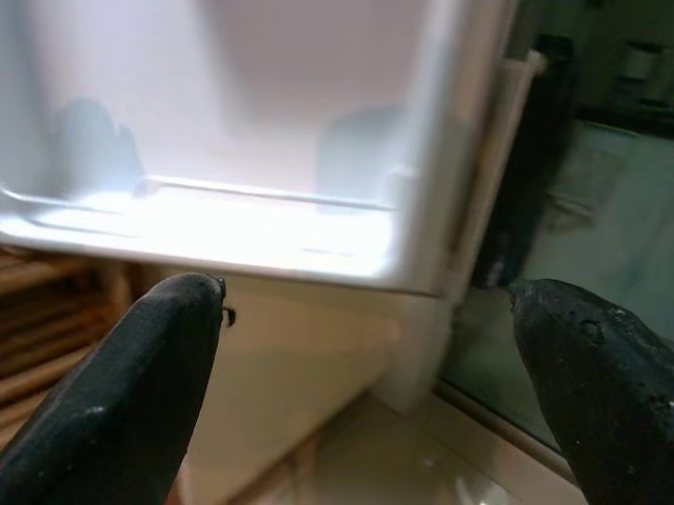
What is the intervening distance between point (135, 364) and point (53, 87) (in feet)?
1.111

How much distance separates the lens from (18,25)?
0.298m

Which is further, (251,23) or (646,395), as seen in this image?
(251,23)

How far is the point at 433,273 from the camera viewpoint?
331 mm

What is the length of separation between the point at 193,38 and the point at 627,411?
1.021 feet

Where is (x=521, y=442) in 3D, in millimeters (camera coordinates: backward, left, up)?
(-1008, -436, -460)

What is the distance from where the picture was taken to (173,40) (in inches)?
11.40

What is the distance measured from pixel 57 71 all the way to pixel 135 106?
5.9cm

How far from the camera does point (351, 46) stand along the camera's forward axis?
0.275 metres

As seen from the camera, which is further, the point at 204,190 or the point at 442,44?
the point at 204,190

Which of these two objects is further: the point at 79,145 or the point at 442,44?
the point at 79,145

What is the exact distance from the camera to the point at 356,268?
0.291m

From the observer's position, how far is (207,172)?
1.074 feet

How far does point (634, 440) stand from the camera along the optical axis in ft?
0.209

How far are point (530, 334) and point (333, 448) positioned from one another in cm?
96.9

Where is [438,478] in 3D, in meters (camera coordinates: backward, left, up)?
(-0.918, -0.218, -0.495)

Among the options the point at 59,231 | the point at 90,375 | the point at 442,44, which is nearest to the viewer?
the point at 90,375

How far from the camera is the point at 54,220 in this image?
324 millimetres

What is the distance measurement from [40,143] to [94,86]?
6.9 cm

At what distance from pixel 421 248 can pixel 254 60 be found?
173 millimetres

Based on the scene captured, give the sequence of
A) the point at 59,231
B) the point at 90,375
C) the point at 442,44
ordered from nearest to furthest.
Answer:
the point at 90,375 → the point at 442,44 → the point at 59,231

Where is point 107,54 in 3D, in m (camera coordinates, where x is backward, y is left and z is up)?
(-0.299, 0.160, 0.136)

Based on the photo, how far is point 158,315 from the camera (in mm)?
72
